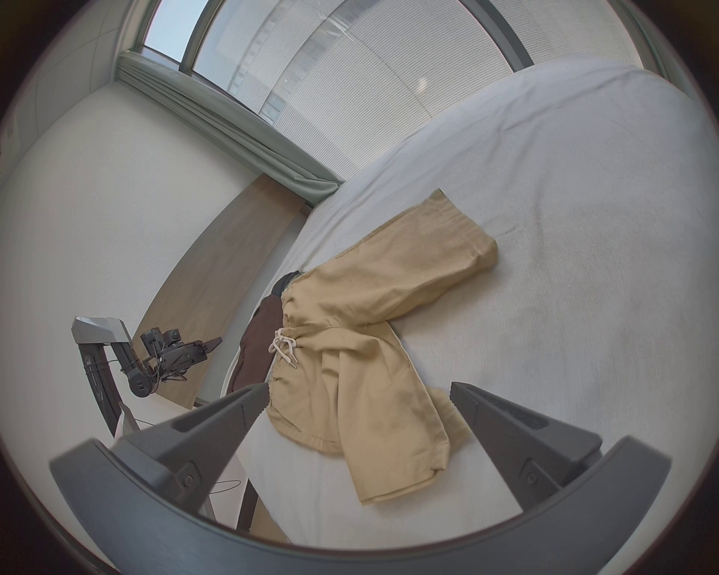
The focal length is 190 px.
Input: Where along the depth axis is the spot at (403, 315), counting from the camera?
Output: Roughly 24.6 centimeters
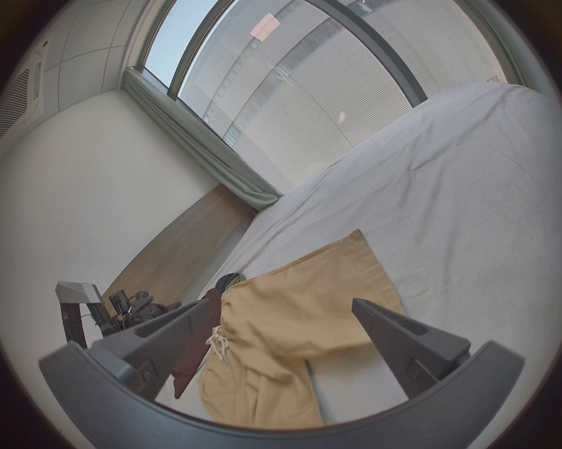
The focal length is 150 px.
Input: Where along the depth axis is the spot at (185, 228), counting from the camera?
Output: Roughly 100.7 centimeters
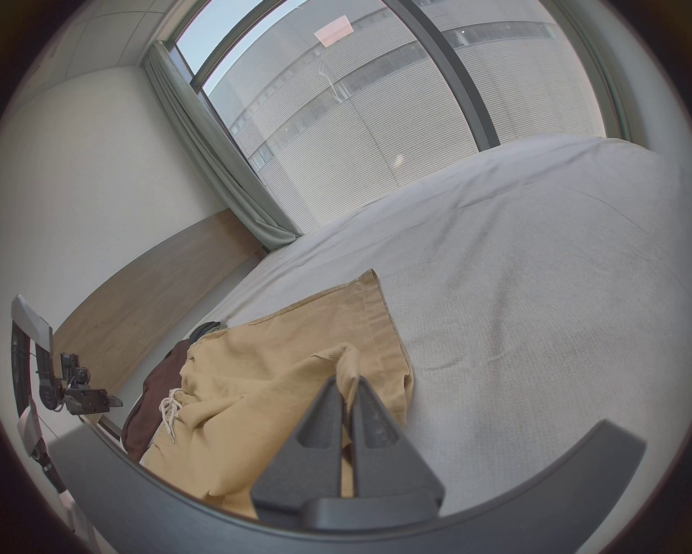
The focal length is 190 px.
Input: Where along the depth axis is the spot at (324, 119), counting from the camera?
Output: Roughly 92.0 centimeters
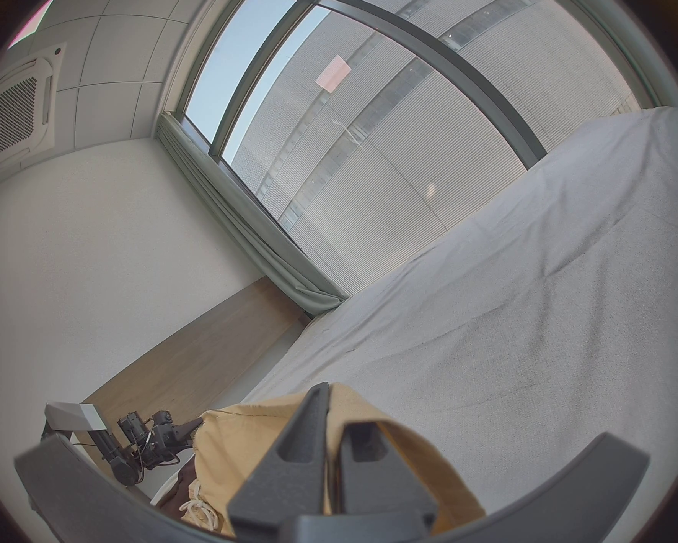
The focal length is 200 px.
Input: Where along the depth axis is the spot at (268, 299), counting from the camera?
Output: Roughly 127.6 centimeters
